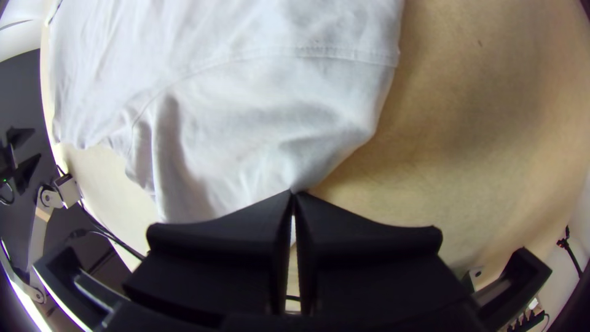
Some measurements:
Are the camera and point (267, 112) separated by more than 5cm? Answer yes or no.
yes
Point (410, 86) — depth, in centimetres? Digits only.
8.9
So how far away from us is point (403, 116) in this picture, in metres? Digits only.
0.095
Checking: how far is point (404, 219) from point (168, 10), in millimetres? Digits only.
205
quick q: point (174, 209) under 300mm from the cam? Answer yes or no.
yes
